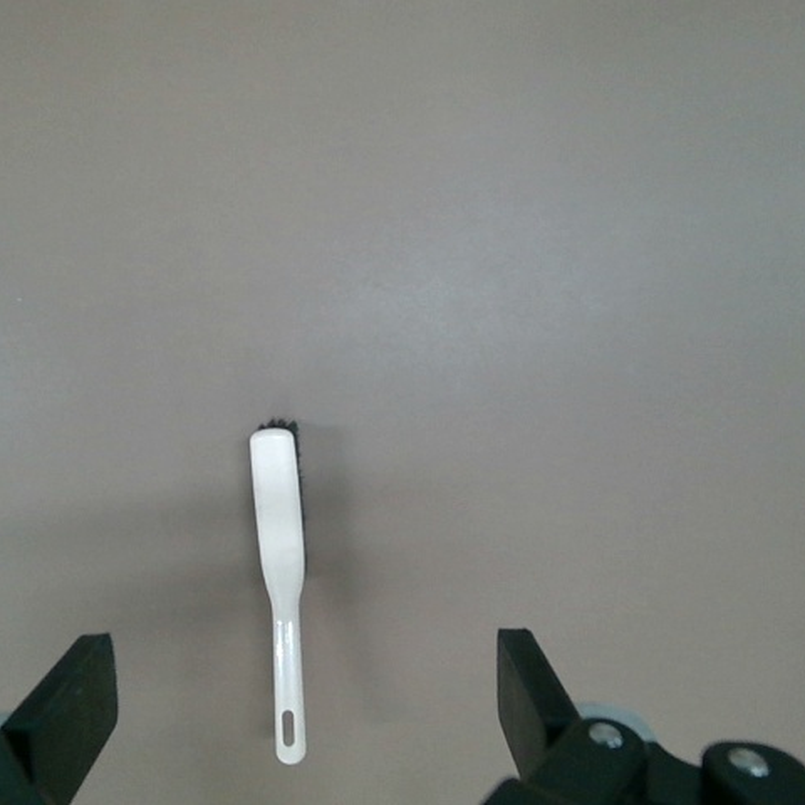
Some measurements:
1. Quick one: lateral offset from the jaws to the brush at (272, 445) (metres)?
Left by 0.051 m.
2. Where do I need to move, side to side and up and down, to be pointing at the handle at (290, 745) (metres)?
Left by 0.035 m, down by 0.268 m.
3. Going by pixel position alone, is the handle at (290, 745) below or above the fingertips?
Below.
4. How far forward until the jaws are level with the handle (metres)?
Around 0.349 m.
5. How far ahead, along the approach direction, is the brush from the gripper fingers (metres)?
Around 0.392 m.
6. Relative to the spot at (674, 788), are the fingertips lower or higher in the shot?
Higher.
